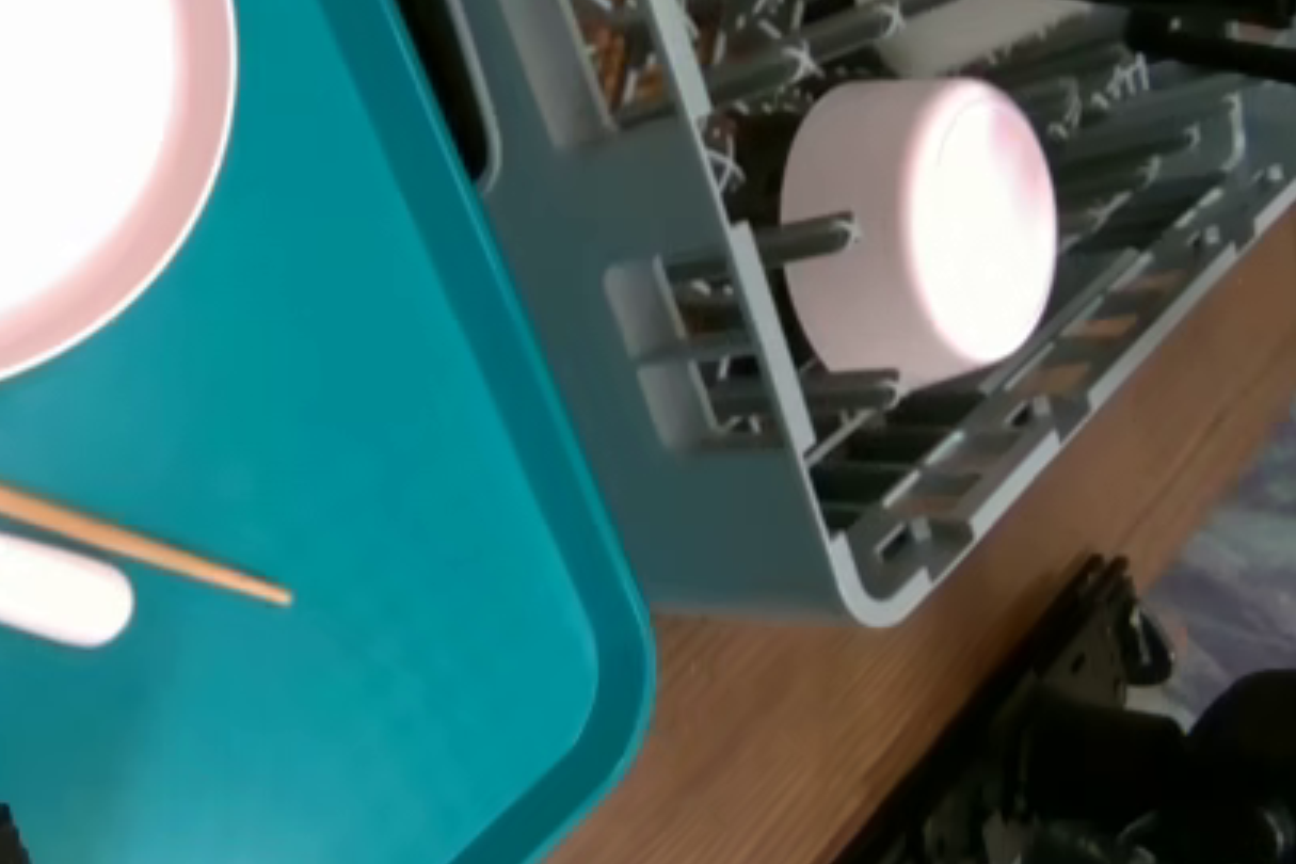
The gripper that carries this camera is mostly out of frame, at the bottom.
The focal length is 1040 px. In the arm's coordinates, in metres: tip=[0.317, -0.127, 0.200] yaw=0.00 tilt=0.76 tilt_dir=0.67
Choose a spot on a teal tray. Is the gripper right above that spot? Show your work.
Teal tray: pixel (289, 779)
Where the gripper would land: (37, 609)
Gap right in the picture ≈ 0.072 m
Gap up in the picture ≈ -0.056 m
Picture right, in the arm's axes = (cos(yaw), sin(yaw)) = (cos(0.00), sin(0.00)) = (1.000, 0.000)
Picture up, in the arm's axes = (-sin(yaw), cos(yaw)) = (0.000, 1.000)
Move = gap right · picture right + gap up · picture up = 0.072 · (1.000, 0.000) + (-0.056) · (0.000, 1.000) = (0.072, -0.056) m
Target = tip + move = (0.317, -0.127) + (0.072, -0.056) = (0.389, -0.183) m
Length of the move = √(0.072² + (-0.056)²) = 0.091 m
Lined up (within 0.02 m)? 0.091 ≥ 0.02, so no
